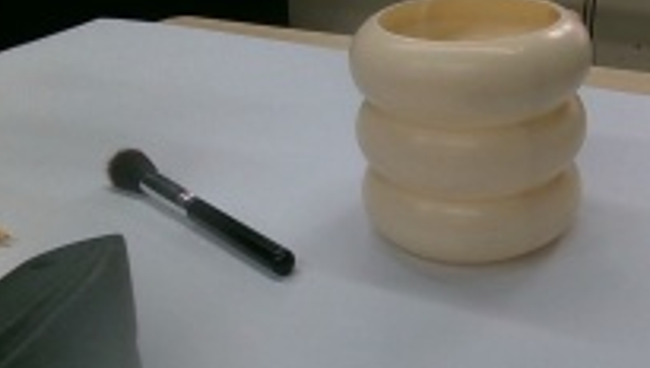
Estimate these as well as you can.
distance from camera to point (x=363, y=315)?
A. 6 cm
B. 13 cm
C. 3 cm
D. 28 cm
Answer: D.
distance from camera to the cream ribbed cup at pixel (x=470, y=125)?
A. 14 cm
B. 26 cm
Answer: B.
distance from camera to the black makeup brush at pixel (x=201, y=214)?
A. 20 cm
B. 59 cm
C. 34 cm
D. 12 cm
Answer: C.
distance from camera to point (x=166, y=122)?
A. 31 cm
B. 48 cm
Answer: B.
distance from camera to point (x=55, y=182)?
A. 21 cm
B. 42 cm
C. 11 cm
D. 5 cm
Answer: B.
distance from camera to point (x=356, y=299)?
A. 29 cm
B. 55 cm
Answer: A.
